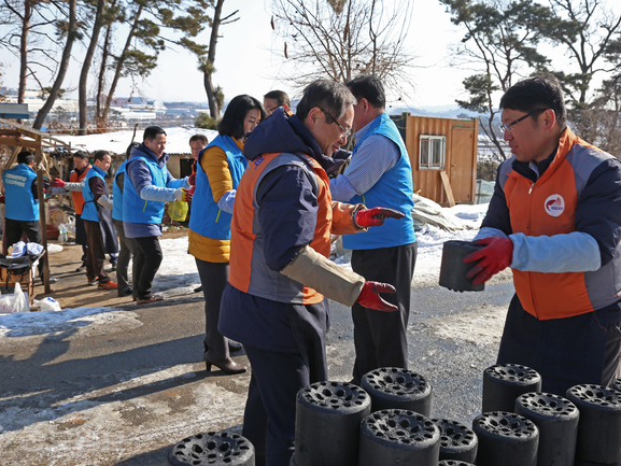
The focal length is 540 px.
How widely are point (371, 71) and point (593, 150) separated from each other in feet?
41.7

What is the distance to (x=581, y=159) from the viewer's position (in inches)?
84.9

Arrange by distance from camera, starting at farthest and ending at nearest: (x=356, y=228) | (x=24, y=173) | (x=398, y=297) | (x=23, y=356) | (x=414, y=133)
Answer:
(x=414, y=133) > (x=24, y=173) > (x=23, y=356) > (x=398, y=297) > (x=356, y=228)

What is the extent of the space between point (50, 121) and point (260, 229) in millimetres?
32322

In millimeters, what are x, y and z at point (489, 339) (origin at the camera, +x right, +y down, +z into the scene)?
(1698, 1013, 5098)

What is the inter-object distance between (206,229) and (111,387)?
1.35 meters

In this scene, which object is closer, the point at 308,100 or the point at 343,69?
the point at 308,100

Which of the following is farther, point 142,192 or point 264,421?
point 142,192

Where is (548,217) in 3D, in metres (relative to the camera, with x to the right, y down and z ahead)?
(0.99, -0.06, 2.22)

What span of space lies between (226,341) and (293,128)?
2.57 meters

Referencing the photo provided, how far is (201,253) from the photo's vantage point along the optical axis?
3.96 meters

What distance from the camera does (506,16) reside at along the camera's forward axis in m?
26.9

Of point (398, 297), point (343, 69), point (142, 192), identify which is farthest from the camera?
point (343, 69)

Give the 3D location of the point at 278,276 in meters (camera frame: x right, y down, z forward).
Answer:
(-0.13, 0.17, 2.19)

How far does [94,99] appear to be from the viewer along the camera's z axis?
31573 mm

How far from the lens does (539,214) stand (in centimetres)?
225

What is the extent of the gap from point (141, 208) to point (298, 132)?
13.5 feet

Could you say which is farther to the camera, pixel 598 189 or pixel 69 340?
pixel 69 340

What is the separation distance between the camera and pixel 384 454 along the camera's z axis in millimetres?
1455

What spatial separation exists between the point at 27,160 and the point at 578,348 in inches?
339

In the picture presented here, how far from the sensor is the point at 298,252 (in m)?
1.93

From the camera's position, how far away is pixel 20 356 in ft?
14.9

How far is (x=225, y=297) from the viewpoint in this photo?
2.38 meters
